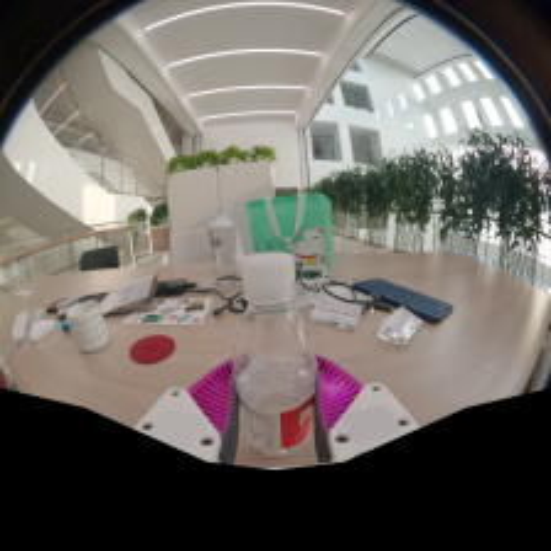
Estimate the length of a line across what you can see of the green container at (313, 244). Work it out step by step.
Actual size ≈ 24.5 cm
Edge pixels: (252, 233), (330, 233)
Size in pixels = 330 - 252 = 78 px
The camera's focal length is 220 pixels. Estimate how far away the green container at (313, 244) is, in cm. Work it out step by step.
Distance from the camera = focal length · actual size / size in pixels = 220 · 24.5 / 78 = 69.1 cm
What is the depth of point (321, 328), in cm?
37.5
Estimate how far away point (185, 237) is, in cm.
106.9
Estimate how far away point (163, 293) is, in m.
0.56
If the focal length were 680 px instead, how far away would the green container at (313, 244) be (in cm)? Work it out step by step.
Distance from the camera = focal length · actual size / size in pixels = 680 · 24.5 / 78 = 213.6 cm
